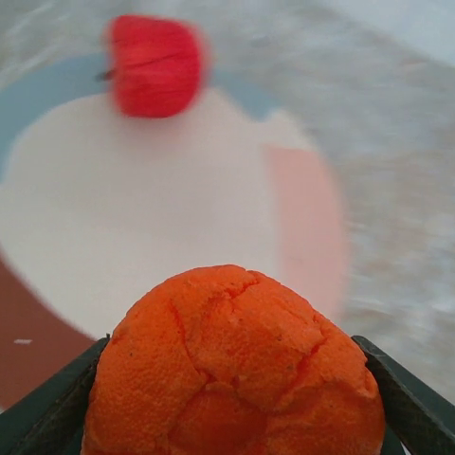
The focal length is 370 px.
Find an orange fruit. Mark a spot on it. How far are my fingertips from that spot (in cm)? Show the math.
Where the fingertips would meet: pixel (231, 357), depth ≈ 9.6 cm
Orange fruit: pixel (222, 364), depth ≈ 7.1 cm
Ahead = object depth − fingertip depth = 7.1 − 9.6 = -2.5 cm
Right of the fingertips ≈ -0.2 cm
Down from the fingertips ≈ -0.7 cm
Total distance = √(ahead² + right² + down²) = √((-2.5)² + (-0.2)² + (-0.7)²) = 2.6 cm
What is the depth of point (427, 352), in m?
0.255
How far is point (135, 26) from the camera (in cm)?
20.8
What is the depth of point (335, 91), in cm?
31.1
